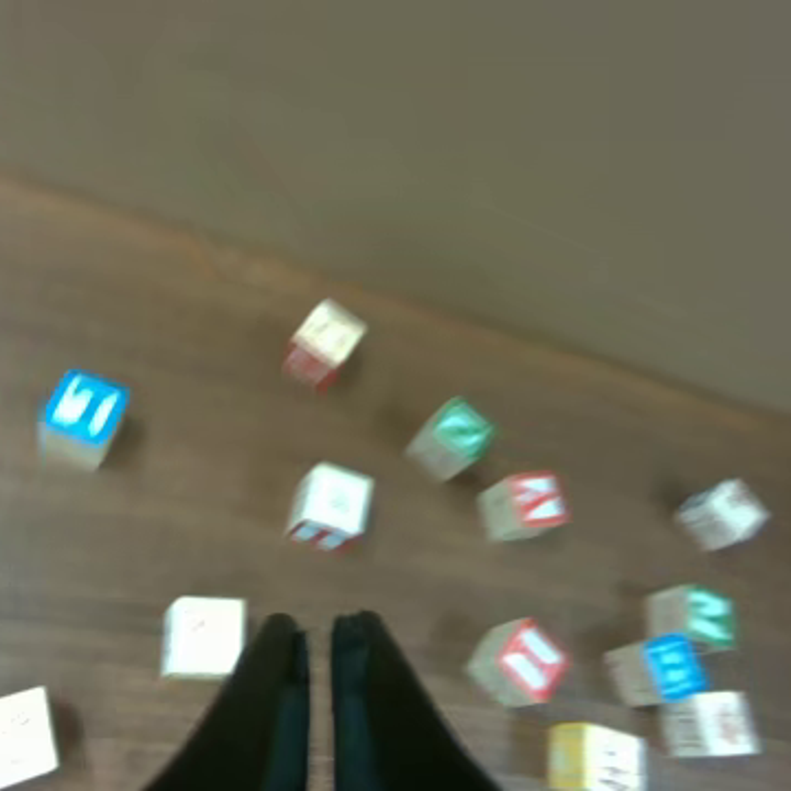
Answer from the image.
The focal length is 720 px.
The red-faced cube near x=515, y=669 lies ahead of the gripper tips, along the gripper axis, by 18.2 cm.
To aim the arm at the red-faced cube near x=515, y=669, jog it 9.0 cm to the right and 19.9 cm down.
